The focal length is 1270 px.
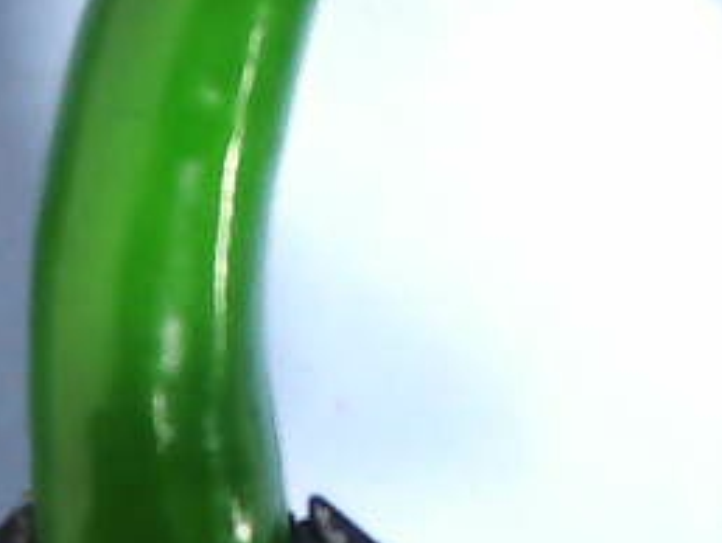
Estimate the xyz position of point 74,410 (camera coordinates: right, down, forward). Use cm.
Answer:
(-2.6, 1.3, 11.5)

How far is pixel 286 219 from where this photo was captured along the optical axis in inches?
8.50

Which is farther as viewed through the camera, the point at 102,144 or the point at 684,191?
the point at 684,191

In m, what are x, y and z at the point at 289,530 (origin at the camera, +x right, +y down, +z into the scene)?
(-0.007, 0.025, 0.124)

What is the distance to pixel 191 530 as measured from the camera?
114 mm

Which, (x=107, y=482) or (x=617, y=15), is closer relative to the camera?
(x=107, y=482)

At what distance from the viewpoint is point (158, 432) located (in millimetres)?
114

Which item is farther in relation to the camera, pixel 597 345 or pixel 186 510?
pixel 597 345

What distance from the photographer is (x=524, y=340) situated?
0.22 meters

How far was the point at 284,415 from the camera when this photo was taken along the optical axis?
21.4cm

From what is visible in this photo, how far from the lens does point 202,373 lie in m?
0.12

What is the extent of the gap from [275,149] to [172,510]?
3.8cm

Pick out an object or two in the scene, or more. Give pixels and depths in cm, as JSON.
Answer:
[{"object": "pepper", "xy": [186, 314], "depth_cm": 11.6}]

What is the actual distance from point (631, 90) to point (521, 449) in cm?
6.5

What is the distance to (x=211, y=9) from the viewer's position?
0.12 metres

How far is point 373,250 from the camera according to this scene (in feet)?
0.72

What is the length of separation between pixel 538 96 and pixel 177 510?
132 mm
